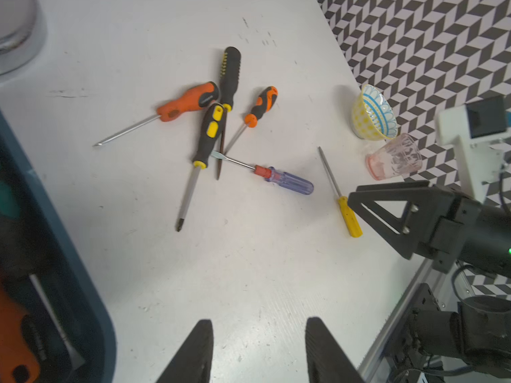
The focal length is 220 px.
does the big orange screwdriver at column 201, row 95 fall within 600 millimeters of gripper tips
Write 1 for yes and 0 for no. 1
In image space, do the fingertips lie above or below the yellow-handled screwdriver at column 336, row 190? below
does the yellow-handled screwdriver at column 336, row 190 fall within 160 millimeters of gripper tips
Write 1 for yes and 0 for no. 0
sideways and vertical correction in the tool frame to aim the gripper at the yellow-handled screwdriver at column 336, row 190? right 159 millimeters / down 88 millimeters
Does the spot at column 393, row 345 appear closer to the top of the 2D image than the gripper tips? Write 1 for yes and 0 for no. 0
